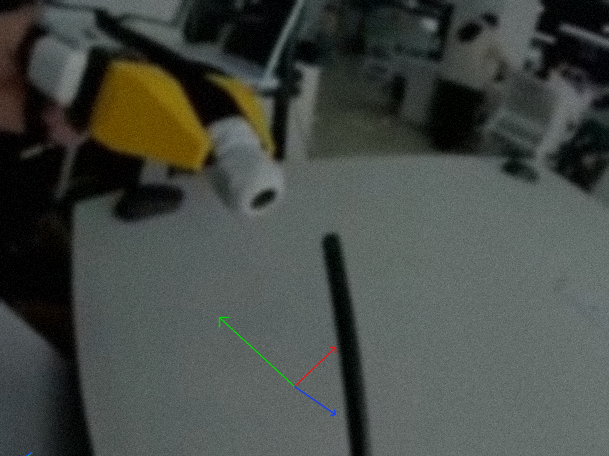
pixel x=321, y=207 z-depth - 56.9 centimetres
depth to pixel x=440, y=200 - 65.7 centimetres
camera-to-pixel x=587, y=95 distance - 266.6 centimetres
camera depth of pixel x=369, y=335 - 35.4 centimetres
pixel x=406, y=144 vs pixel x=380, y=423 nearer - pixel x=380, y=423
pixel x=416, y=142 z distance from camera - 352.2 centimetres
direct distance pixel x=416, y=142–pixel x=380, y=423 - 352.5 centimetres
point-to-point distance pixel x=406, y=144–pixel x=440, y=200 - 295.3 centimetres
